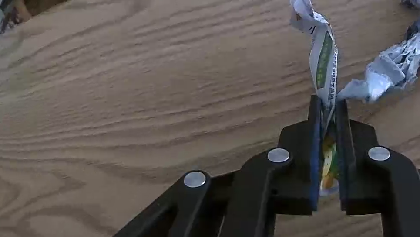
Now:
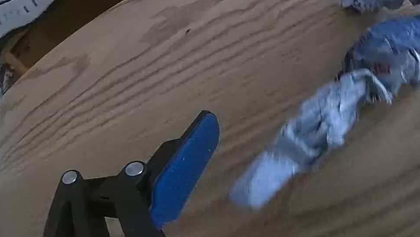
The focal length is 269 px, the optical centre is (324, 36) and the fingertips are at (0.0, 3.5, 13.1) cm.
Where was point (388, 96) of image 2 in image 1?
out of view
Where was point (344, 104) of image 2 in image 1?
[418, 51]
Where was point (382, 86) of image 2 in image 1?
out of view
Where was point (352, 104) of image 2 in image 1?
out of view
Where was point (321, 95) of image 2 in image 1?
[400, 44]
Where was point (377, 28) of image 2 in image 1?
out of view
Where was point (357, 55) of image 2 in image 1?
out of view
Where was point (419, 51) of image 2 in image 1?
out of view
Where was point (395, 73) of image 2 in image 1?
out of view
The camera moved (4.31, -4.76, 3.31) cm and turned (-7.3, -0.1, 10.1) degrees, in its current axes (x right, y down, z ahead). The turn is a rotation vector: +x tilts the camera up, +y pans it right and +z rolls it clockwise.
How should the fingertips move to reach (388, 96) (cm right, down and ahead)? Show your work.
In image 1: out of view, so can't triangulate
Depth ≈ 12.4 cm
Right of the camera ≈ 3.1 cm
Down from the camera ≈ 2.9 cm
Offset = (right, down, depth) − fingertips = (3.1, 2.9, 12.4) − (0.0, 3.5, 13.1) = (3.1, -0.6, -0.7) cm
Would closing now pinch that exact spot? maybe
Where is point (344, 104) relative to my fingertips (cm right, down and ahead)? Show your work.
In image 1: (418, 51)
Lens distortion: small
Corrected for the turn = (418, 51) rotated by (7.3, 0.1, -10.1) degrees = (417, 0)
Parallax in y = 0 − 104 = -104 px
Pixels from centre = 0 − 36 = -36 px
Depth = (focal length × move down − pixels from centre × move ahead) / parallax = (269 × (-4.76) − (-36) × 3.31) / (-104) = (-1280.44 − (-119.16)) / (-104) = -1161.28 / (-104) = 11.2 cm
Right of the camera = (x − centre x) × depth / focal length = (344 − 324) × 11.2 / 269 = 0.8 cm
Down from the camera = (y − centre y) × depth / focal length = (104 − 36) × 11.2 / 269 = 2.8 cm
Offset = (right, down, depth) − fingertips = (0.8, 2.8, 11.2) − (0.0, 3.5, 13.1) = (0.8, -0.7, -1.9) cm
Would closing now pinch that exact spot? maybe
